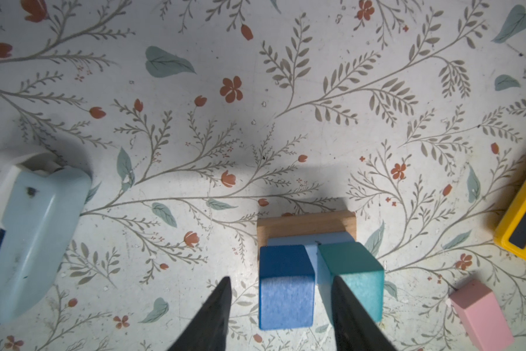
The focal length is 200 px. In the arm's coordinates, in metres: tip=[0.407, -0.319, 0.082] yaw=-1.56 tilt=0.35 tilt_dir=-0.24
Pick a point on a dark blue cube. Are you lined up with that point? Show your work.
Dark blue cube: at (285, 261)
Going straight down, the gripper lands at: (277, 278)
Gap right in the picture ≈ 0.005 m
Gap up in the picture ≈ 0.002 m
Picture right, in the arm's axes = (cos(yaw), sin(yaw)) = (cos(-1.56), sin(-1.56)) = (0.011, -1.000)
Picture up, in the arm's axes = (-sin(yaw), cos(yaw)) = (1.000, 0.011)
Move = gap right × picture right + gap up × picture up = 0.005 × (0.011, -1.000) + 0.002 × (1.000, 0.011) = (0.002, -0.005) m
Goal = tip + move = (0.407, -0.319) + (0.002, -0.005) = (0.409, -0.324) m
Distance to move = √(0.002² + (-0.005)²) = 0.005 m
Lined up (within 0.02 m)? 0.005 < 0.02, so yes
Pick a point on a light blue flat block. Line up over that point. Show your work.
Light blue flat block: at (304, 239)
Going straight down, the gripper lands at: (277, 278)
Gap right in the picture ≈ 0.022 m
Gap up in the picture ≈ 0.003 m
Picture right, in the arm's axes = (cos(yaw), sin(yaw)) = (cos(-1.56), sin(-1.56)) = (0.011, -1.000)
Picture up, in the arm's axes = (-sin(yaw), cos(yaw)) = (1.000, 0.011)
Move = gap right × picture right + gap up × picture up = 0.022 × (0.011, -1.000) + 0.003 × (1.000, 0.011) = (0.003, -0.022) m
Goal = tip + move = (0.407, -0.319) + (0.003, -0.022) = (0.410, -0.341) m
Distance to move = √(0.003² + (-0.022)²) = 0.022 m
Lined up before moving (within 0.02 m)? 0.022 ≥ 0.02, so no
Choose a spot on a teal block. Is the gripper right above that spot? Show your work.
Teal block: at (355, 270)
Going straight down, the gripper lands at: (277, 278)
Gap right in the picture ≈ 0.042 m
Gap up in the picture ≈ 0.002 m
Picture right, in the arm's axes = (cos(yaw), sin(yaw)) = (cos(-1.56), sin(-1.56)) = (0.011, -1.000)
Picture up, in the arm's axes = (-sin(yaw), cos(yaw)) = (1.000, 0.011)
Move = gap right × picture right + gap up × picture up = 0.042 × (0.011, -1.000) + 0.002 × (1.000, 0.011) = (0.002, -0.042) m
Goal = tip + move = (0.407, -0.319) + (0.002, -0.042) = (0.409, -0.361) m
Distance to move = √(0.002² + (-0.042)²) = 0.042 m
Lined up (within 0.02 m)? 0.042 ≥ 0.02, so no
